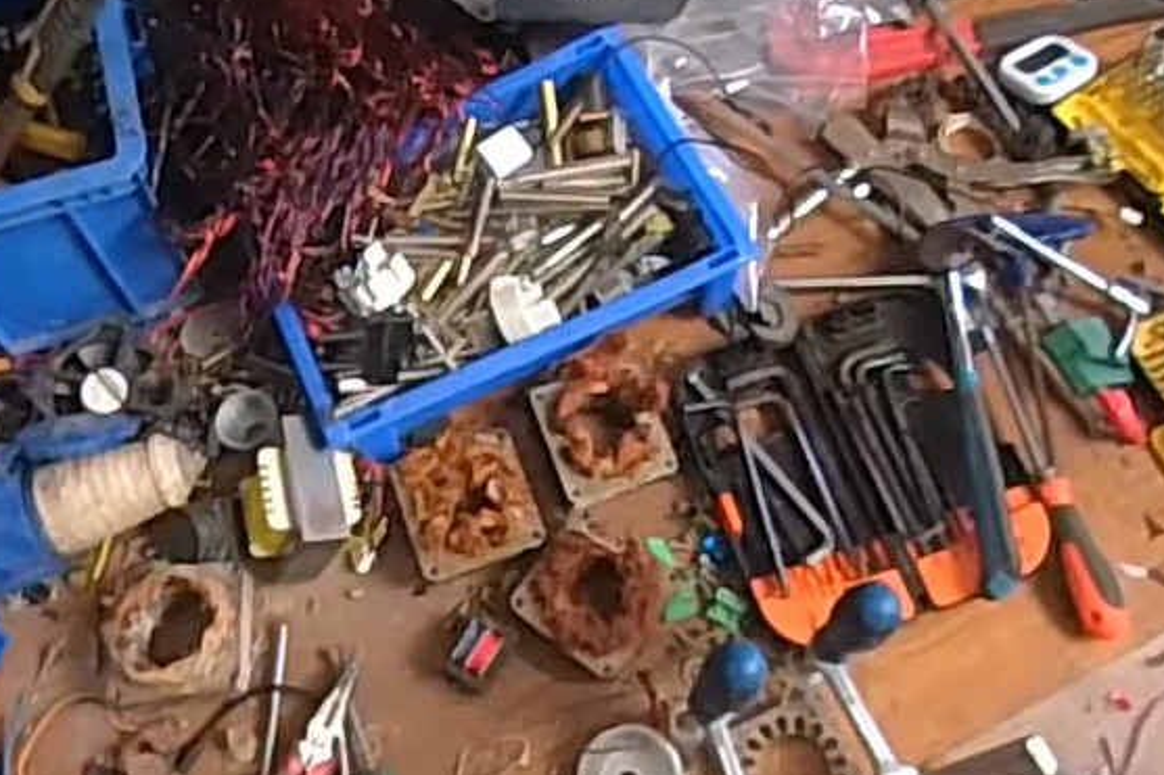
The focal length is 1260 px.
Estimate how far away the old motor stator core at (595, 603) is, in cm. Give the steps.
Edges: (533, 559), (657, 644)
Real size: about 9.5 cm
Size in pixels = sqrt((657 - 533)^2 + (644 - 559)^2) = 150 px
Depth = focal length * real size / size in pixels = 1260 * 9.5 / 150 = 79.8 cm
